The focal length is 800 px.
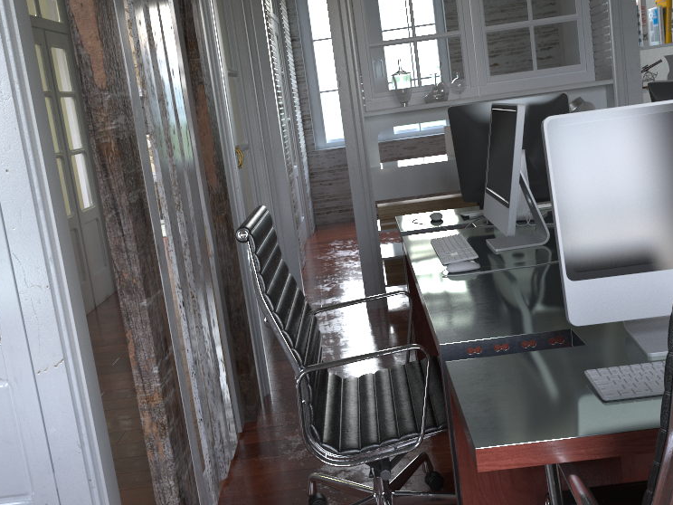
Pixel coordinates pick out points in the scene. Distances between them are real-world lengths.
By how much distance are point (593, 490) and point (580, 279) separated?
1.37ft

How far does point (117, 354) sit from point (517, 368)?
3.59 metres

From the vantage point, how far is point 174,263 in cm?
257

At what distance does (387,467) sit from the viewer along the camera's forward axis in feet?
7.06

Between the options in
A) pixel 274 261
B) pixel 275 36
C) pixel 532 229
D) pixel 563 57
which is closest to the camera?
pixel 274 261

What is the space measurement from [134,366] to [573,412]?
45.6 inches

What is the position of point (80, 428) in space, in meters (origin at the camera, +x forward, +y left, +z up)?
(2.40, 0.76, -0.52)

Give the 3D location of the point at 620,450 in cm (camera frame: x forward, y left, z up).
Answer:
(128, -45, -31)

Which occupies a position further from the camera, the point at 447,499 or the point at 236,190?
the point at 236,190

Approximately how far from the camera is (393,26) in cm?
503

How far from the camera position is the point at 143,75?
246 centimetres

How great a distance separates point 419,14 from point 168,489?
3.70 metres

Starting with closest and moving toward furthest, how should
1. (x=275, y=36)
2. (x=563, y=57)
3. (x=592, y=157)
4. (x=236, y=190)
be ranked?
(x=592, y=157), (x=236, y=190), (x=563, y=57), (x=275, y=36)

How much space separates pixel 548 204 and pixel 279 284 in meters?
1.63

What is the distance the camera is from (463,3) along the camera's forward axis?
496cm

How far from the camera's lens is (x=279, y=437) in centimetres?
326

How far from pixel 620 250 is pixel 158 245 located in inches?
53.4

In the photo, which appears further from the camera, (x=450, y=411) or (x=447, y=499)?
(x=447, y=499)

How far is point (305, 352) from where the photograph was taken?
83.1 inches

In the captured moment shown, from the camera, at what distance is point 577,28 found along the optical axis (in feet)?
16.4

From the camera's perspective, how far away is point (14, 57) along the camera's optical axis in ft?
7.22

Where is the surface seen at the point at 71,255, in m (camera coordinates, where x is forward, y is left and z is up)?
(2.39, 0.79, -0.01)

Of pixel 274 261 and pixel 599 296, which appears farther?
pixel 274 261
